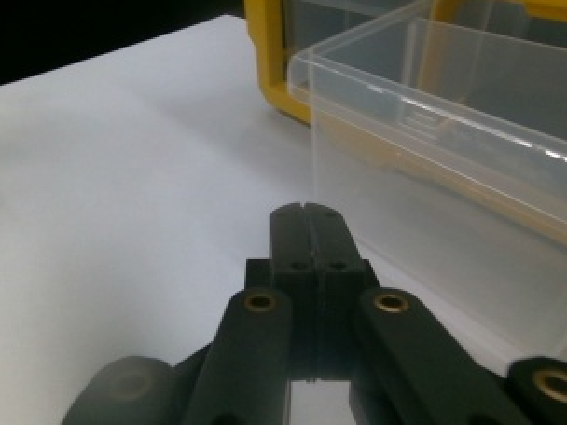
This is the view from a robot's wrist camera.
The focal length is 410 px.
nearer of the drawer at column 478, row 176 and the point at column 357, row 222 - The drawer at column 478, row 176.
the point at column 357, row 222 / the drawer at column 478, row 176 distance - 8 cm.
the point at column 331, row 82 depth (from camera) - 14 cm.
the point at column 28, row 194 camera depth - 26 cm.
3D dist the point at column 60, row 131 to the point at column 28, row 194 - 8 cm.
the point at column 124, row 265 depth value - 22 cm.
the point at column 204, row 120 depth value - 33 cm.
the point at column 60, row 131 distance from lens - 33 cm.
